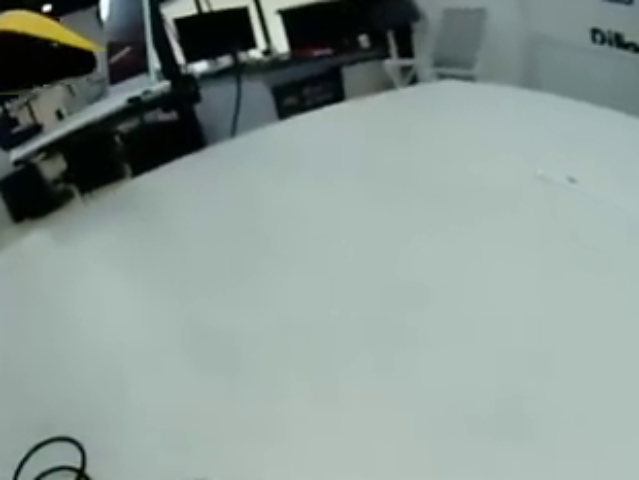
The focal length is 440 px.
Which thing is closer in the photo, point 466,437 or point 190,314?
point 466,437

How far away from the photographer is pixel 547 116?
0.655 metres

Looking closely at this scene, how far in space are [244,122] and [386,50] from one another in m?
0.970

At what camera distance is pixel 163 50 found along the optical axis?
614 millimetres

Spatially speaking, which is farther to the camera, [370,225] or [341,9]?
[341,9]

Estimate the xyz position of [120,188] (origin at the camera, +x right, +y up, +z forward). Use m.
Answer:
(-0.263, 0.080, 0.549)

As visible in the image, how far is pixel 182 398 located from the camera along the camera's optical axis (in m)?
0.193

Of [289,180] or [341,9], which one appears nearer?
[289,180]

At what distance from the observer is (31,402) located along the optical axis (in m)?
0.197

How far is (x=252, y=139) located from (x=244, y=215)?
11.66 inches

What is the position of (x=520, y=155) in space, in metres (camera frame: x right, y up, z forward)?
(0.235, 0.108, 0.467)

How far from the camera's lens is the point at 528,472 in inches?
5.47

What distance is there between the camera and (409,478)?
5.67 inches

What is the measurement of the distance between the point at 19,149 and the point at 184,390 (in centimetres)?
60.5

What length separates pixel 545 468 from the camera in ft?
0.457

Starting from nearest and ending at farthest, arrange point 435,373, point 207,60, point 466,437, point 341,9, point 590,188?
point 466,437 → point 435,373 → point 590,188 → point 207,60 → point 341,9

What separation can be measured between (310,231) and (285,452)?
0.198 meters

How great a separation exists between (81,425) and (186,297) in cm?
11.3

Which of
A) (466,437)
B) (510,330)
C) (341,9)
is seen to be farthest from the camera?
(341,9)

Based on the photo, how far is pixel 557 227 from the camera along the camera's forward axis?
12.18 inches

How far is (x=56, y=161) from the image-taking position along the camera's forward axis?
353.4 centimetres

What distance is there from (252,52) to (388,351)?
288.9 cm

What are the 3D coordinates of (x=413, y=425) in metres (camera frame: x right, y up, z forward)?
(0.041, -0.074, 0.167)
